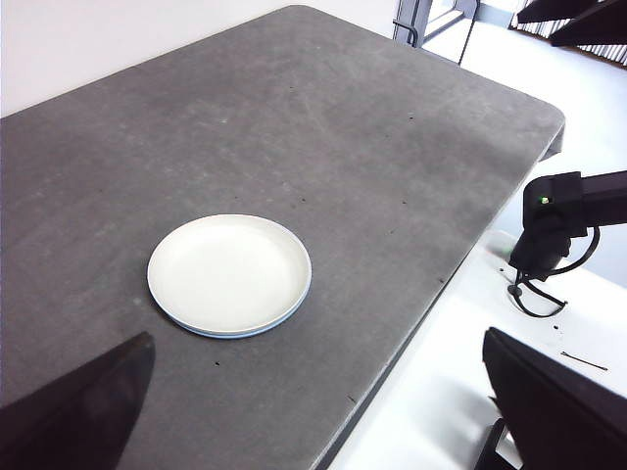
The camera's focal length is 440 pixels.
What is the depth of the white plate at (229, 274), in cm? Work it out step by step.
Real span ≈ 20.8 cm
Edges: (147, 276), (311, 276)
Span in pixels = 311 - 147 = 164 px
Depth = focal length × real span / span in pixels = 440 × 20.8 / 164 = 55.8 cm
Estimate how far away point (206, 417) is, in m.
0.470
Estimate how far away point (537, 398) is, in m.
0.095
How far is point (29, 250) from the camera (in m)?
0.597
